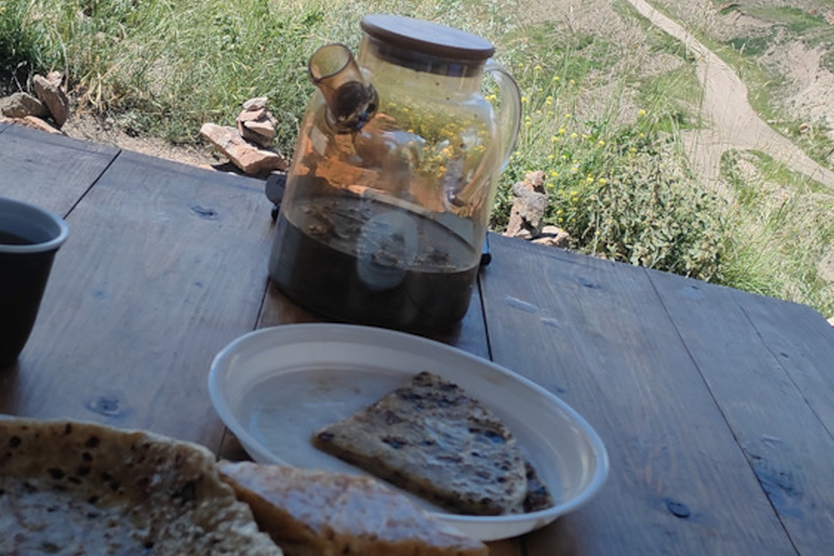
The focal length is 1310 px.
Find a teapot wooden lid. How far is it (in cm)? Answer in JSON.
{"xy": [428, 42], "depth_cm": 78.7}
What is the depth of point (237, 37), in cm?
301.0
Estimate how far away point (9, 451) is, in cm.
56.1
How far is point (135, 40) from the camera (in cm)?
284.7
